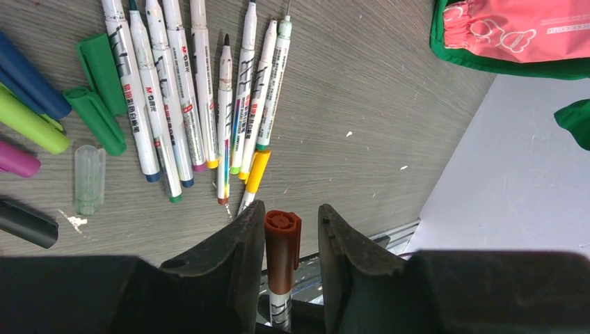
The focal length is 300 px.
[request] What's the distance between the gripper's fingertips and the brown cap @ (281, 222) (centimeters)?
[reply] 2.0 cm
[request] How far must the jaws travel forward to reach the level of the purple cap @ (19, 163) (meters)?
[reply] 0.013 m
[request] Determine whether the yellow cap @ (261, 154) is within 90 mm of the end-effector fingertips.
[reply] no
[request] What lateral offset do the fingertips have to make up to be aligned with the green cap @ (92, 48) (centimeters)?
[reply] 9.6 cm to the left
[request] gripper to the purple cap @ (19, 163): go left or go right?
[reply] left
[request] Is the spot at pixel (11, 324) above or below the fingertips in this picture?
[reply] below
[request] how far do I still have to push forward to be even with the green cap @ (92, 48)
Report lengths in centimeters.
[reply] 5.5 cm
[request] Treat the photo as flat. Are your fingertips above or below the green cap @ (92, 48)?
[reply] below
